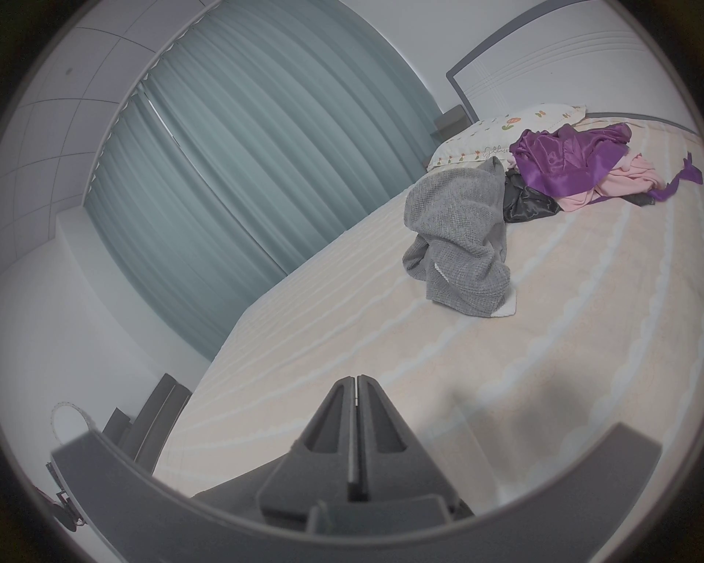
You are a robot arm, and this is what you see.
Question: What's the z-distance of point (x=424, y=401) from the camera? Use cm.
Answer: Roughly 15.3 centimetres.

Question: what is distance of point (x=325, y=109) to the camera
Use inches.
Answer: Roughly 38.4 inches.

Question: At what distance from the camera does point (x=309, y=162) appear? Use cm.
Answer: Roughly 112.7 centimetres.

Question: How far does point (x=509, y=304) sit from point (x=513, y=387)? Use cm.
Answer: Roughly 8.6 centimetres.

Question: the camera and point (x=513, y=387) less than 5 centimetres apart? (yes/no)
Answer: No.

